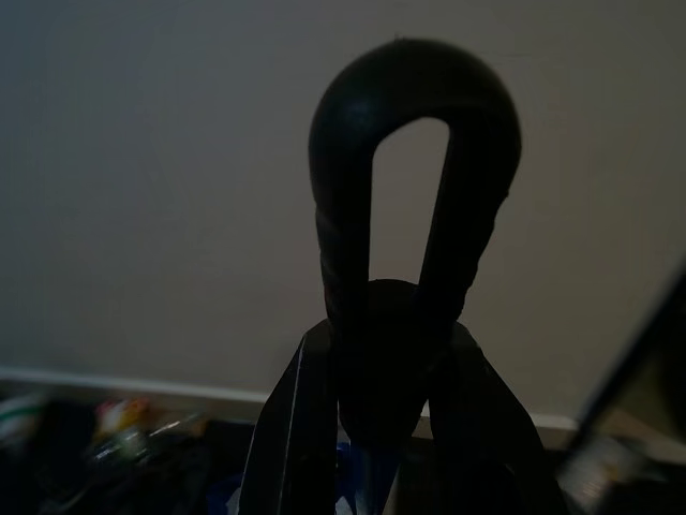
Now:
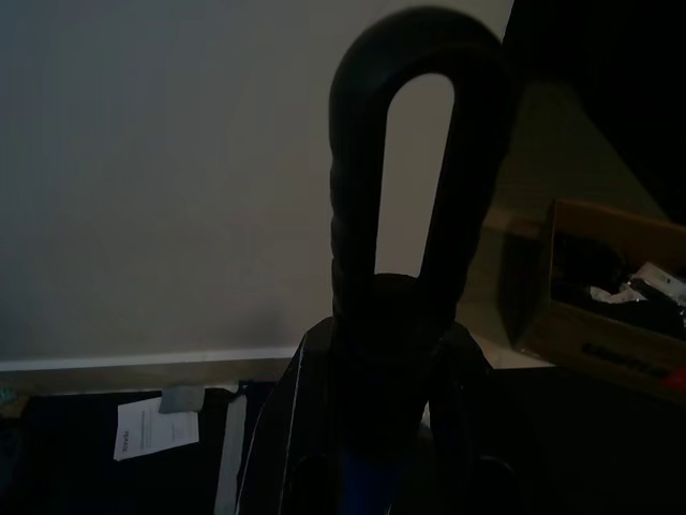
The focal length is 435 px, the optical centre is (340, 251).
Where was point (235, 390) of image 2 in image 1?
hidden
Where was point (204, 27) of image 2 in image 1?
hidden
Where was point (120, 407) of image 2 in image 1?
hidden
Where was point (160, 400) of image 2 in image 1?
hidden
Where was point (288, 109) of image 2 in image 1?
[523, 224]
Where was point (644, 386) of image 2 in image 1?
out of view
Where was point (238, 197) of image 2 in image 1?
hidden
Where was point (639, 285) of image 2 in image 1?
out of view
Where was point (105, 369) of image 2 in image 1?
hidden
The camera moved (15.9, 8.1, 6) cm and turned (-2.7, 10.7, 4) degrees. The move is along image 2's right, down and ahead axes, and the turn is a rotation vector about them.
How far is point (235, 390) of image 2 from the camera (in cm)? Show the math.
Match in image 1: hidden, so can't triangulate
Depth by eye ≈ 80.2 cm
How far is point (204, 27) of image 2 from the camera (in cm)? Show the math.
Match in image 1: hidden, so can't triangulate
Depth by eye ≈ 38.1 cm
